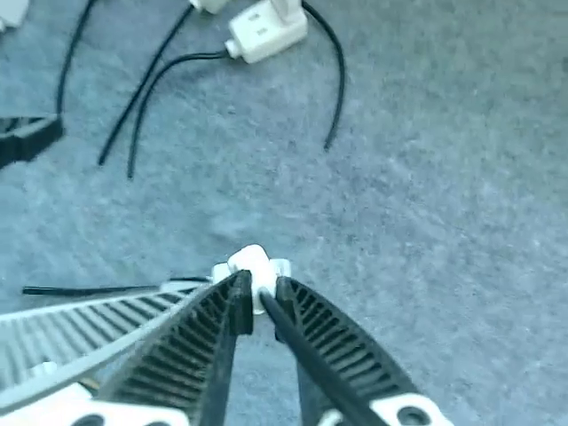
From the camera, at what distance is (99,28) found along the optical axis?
0.304m

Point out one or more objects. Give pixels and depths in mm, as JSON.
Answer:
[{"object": "white two-prong plug", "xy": [248, 264], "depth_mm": 144}]

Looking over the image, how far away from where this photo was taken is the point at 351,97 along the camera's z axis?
11.09 inches

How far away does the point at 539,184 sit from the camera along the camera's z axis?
10.45 inches

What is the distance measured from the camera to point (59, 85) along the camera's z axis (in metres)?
0.301

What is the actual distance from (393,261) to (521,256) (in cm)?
8.2

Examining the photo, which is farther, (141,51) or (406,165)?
(141,51)

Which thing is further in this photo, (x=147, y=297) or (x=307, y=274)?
(x=307, y=274)

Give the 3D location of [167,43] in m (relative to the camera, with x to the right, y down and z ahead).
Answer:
(-0.094, -0.127, 0.297)

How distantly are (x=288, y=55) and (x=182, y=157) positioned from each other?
0.106m

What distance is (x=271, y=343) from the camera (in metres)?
0.269

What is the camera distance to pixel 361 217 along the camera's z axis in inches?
10.71

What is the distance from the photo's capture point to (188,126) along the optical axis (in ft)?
0.948

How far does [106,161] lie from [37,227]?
6.9cm

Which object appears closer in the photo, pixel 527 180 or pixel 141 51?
pixel 527 180

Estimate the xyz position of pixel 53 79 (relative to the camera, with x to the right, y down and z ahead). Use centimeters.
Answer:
(-18.2, -10.2, 30.3)

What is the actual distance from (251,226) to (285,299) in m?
0.163

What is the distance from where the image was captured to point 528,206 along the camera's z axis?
264 millimetres
